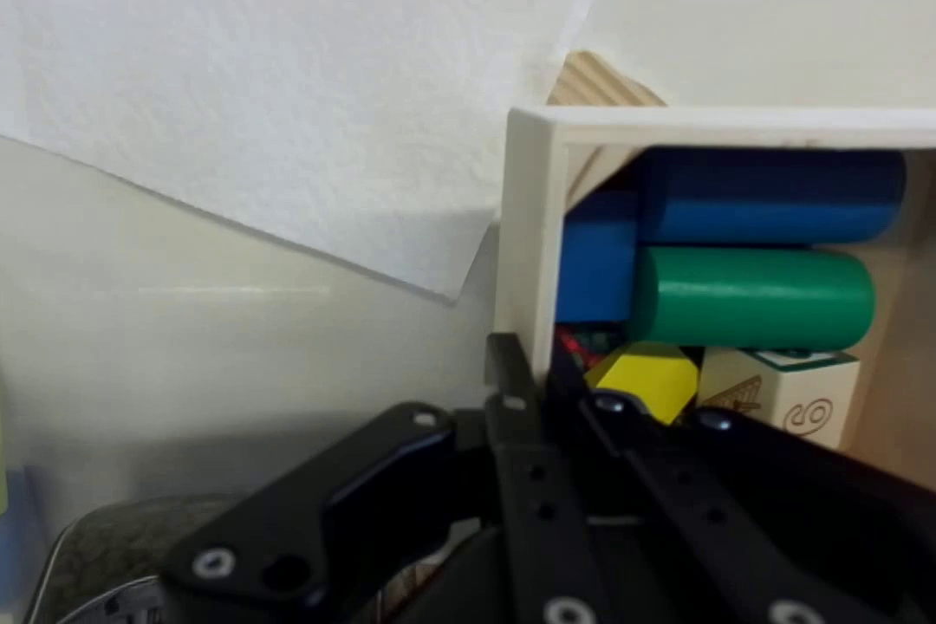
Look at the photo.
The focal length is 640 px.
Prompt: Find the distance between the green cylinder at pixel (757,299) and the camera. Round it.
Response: 17 cm

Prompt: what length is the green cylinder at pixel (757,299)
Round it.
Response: 6 cm

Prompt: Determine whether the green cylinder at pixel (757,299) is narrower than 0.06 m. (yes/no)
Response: Yes

